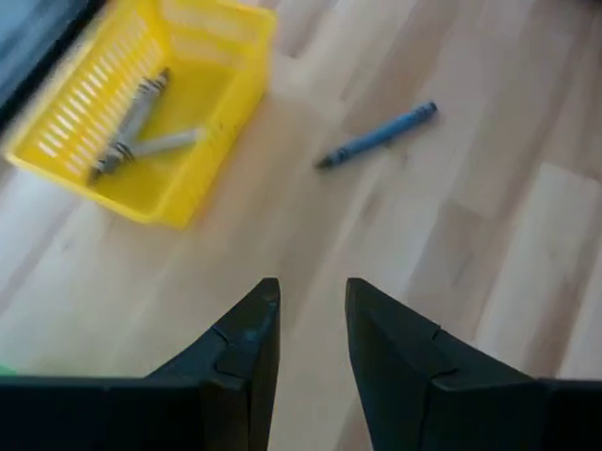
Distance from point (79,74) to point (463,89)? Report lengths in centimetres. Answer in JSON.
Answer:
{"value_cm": 25.7}
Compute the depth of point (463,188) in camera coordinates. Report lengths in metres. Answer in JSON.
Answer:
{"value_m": 0.261}
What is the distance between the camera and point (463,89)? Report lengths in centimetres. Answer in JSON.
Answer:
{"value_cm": 28.6}
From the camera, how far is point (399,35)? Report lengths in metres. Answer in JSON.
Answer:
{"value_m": 0.307}
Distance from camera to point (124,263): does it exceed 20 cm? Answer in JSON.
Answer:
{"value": true}
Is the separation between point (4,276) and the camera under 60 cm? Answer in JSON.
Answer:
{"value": true}
